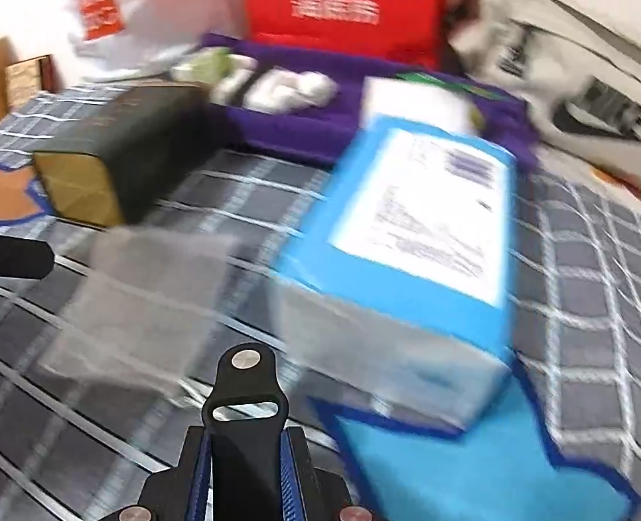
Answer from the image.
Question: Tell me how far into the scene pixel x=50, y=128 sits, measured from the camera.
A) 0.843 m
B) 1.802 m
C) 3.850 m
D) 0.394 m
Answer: D) 0.394 m

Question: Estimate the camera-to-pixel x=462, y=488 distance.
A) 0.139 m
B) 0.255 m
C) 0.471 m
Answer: A) 0.139 m

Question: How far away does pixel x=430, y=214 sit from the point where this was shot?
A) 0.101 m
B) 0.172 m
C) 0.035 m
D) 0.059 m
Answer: B) 0.172 m

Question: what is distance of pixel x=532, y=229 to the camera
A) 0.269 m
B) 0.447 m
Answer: A) 0.269 m

